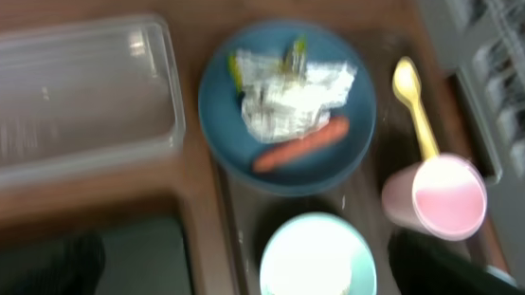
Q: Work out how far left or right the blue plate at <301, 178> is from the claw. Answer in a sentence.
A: Lining my fingers up with the blue plate at <301, 178> takes a sideways move of 0.062 meters to the right.
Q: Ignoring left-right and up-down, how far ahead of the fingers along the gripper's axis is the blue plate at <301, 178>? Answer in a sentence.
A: The fingertips would come level with the blue plate at <301, 178> after a forward move of 0.219 meters.
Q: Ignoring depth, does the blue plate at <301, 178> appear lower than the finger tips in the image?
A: No.
